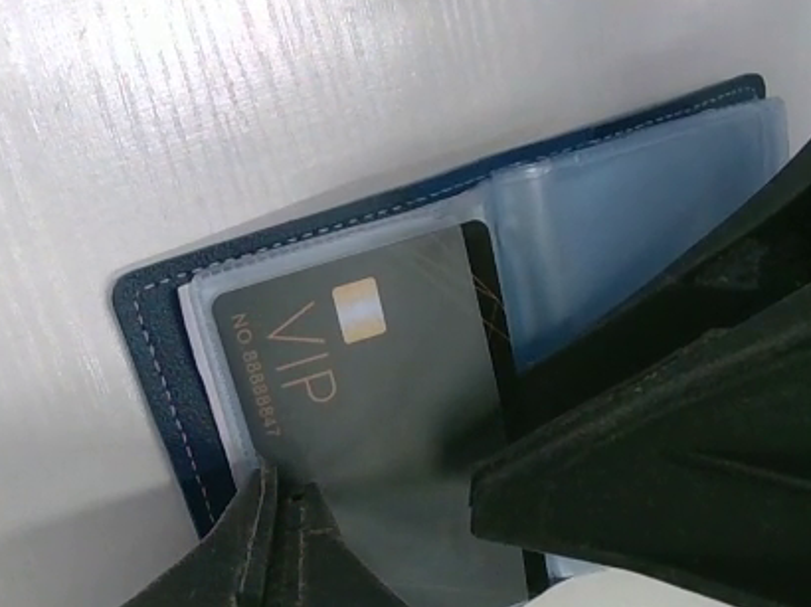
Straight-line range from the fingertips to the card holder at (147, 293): 2 inches.
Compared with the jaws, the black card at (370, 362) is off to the right.
